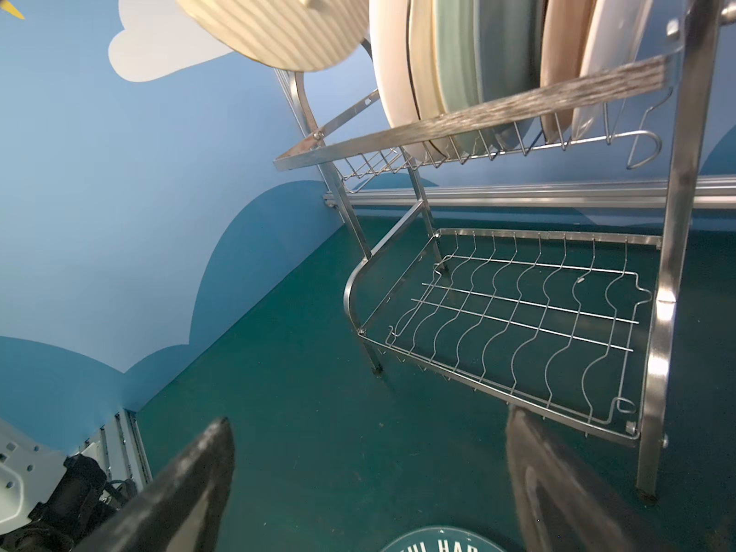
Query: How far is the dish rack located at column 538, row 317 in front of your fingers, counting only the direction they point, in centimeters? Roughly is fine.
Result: 29
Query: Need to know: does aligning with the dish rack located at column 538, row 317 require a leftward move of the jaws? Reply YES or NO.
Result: NO.
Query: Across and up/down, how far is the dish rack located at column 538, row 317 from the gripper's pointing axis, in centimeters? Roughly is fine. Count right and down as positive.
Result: 26, 19
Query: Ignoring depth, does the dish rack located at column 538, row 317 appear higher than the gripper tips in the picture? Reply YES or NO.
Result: YES.
